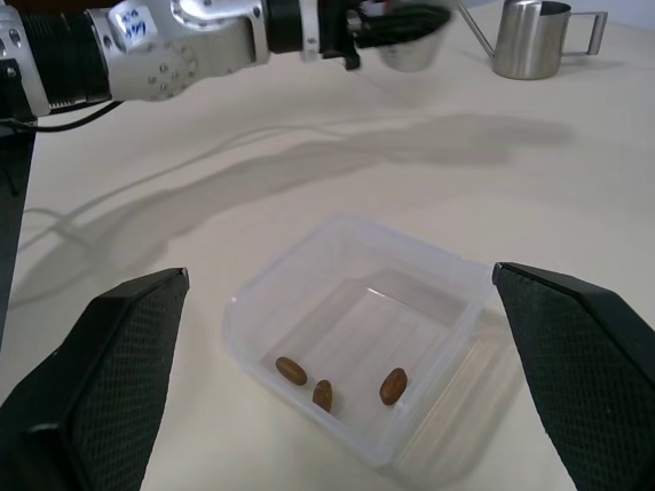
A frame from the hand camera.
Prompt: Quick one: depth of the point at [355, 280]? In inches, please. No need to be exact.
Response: Around 12 in.

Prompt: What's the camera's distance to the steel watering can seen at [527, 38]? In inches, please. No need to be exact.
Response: I'd say 21 in.

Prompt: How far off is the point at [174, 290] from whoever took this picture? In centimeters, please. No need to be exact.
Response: I'd say 10 cm.

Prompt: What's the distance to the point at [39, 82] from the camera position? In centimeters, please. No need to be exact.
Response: 27 cm, roughly.

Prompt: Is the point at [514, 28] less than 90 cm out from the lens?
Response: Yes

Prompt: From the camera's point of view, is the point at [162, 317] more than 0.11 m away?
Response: No

